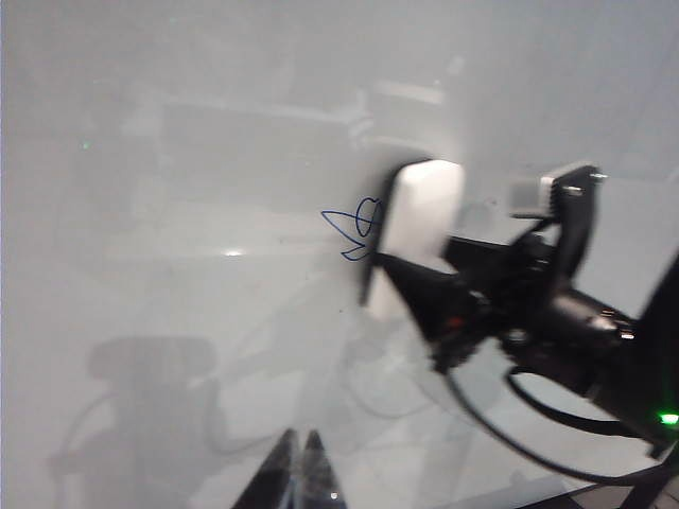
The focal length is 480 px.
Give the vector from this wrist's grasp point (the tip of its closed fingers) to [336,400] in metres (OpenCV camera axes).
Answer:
(-0.002, 0.098, 0.359)

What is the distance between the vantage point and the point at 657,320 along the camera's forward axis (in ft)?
0.834

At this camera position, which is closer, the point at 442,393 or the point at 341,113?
the point at 341,113

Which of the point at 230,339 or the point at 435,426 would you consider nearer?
the point at 230,339

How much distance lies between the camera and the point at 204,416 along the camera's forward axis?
403mm

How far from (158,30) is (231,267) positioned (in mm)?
158

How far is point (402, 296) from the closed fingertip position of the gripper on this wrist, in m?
0.237

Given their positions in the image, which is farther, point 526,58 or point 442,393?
point 442,393

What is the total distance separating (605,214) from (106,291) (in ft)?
1.430

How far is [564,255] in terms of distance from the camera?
0.280 meters

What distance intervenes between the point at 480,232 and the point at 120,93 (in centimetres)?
29.1

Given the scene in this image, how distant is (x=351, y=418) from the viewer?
1.554 feet

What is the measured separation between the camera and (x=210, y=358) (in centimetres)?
37.9

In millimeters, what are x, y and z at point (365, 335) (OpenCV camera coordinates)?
(15, 71, 428)

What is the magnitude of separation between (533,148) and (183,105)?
0.271 metres

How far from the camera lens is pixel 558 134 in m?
0.396

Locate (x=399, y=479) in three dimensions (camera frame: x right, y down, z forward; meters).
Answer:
(0.058, 0.256, 0.552)

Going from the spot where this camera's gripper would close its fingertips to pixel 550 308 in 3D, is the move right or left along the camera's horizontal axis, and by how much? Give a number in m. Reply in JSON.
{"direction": "right", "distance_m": 0.127}

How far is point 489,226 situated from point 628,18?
18.6 centimetres

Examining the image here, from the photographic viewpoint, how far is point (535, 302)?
288 millimetres

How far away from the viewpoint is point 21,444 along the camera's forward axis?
34.8 cm

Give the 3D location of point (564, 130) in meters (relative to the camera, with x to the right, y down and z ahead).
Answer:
(0.177, -0.102, 0.397)

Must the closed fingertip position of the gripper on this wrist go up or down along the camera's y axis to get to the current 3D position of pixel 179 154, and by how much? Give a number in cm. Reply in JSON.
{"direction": "up", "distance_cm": 10.1}

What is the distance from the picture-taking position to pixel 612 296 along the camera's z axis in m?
0.532

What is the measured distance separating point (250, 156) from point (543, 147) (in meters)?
0.240
